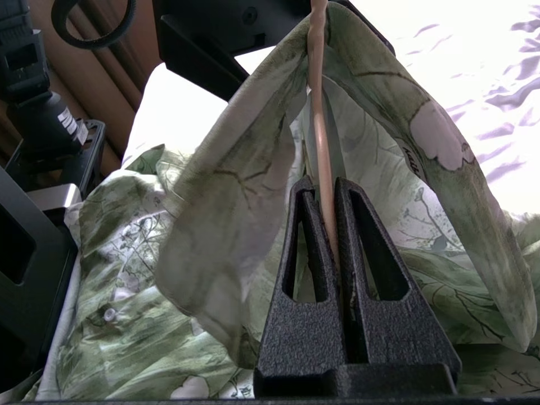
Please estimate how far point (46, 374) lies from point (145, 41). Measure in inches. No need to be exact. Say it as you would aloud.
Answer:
fifty-three inches
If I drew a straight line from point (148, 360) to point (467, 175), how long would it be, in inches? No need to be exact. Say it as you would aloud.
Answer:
twelve inches
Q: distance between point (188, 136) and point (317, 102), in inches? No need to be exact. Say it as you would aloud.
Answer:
nineteen inches
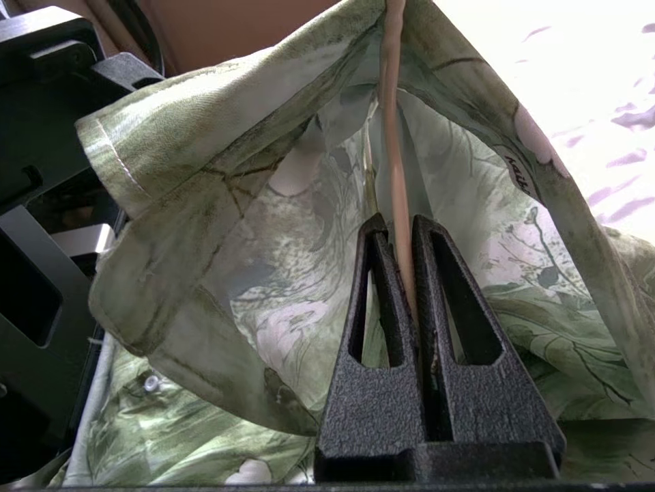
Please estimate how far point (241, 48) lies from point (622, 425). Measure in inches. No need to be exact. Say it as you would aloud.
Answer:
fifty-nine inches
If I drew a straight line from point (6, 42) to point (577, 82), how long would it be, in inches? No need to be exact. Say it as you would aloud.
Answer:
twenty inches
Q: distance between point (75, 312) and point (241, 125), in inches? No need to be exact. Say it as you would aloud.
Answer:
seventeen inches
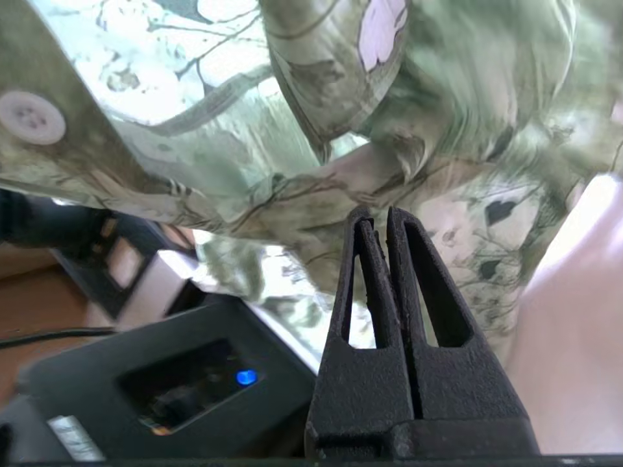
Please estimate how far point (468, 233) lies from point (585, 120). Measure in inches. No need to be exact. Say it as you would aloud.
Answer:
four inches
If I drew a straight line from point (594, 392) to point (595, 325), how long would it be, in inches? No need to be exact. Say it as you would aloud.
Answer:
two inches
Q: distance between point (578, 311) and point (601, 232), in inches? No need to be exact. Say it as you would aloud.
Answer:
two inches
